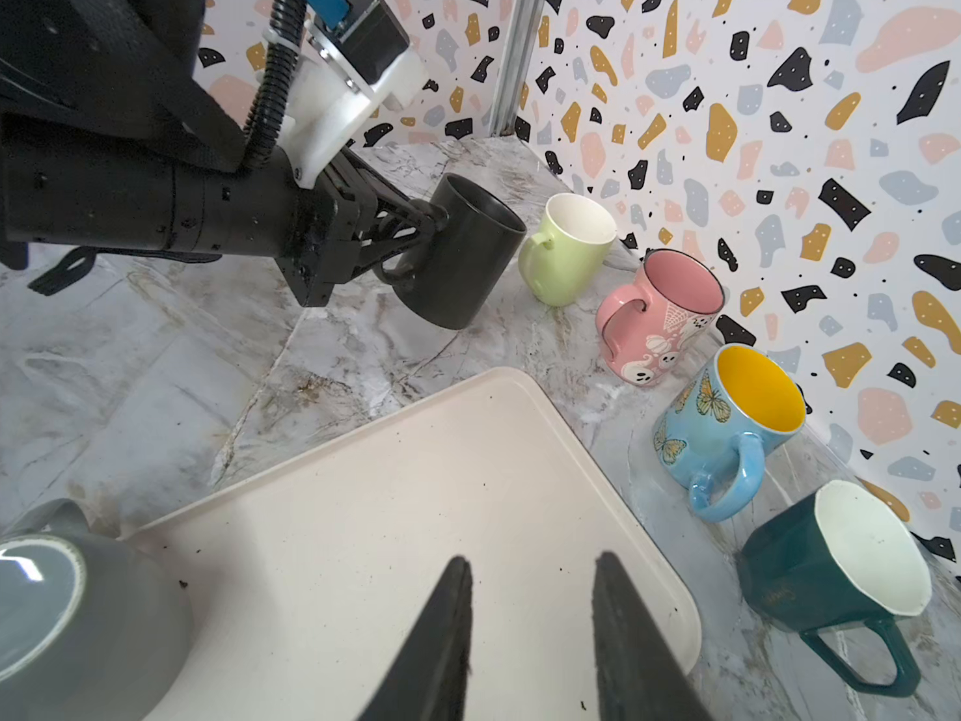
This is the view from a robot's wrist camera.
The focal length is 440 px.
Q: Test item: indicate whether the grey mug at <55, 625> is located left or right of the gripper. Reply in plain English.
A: Measured against the claw, the grey mug at <55, 625> lies left.
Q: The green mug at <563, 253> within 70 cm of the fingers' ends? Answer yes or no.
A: Yes.
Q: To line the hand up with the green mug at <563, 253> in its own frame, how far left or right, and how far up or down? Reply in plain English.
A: The in-plane displacement from the gripper axis to the green mug at <563, 253> amounts to 3.5 cm right and 5.5 cm down.
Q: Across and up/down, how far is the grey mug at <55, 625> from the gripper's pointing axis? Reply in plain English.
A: To line the gripper up with the grey mug at <55, 625> in its own frame, it should move 18.4 cm left and 8.6 cm down.
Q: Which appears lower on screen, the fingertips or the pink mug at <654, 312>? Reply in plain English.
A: The fingertips are lower in the picture.
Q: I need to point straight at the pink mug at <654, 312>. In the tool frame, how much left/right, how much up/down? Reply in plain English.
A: To center the pink mug at <654, 312> on the tool axis, the gripper moves 11.7 cm right and 8.7 cm down.
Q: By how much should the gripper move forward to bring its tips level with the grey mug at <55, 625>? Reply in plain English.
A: The fingertips would draw level with the grey mug at <55, 625> after a forward move of 4.3 cm.
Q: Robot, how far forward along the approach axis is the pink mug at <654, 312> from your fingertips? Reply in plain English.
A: The approach depth from the fingertips to the pink mug at <654, 312> is about 31.1 cm.
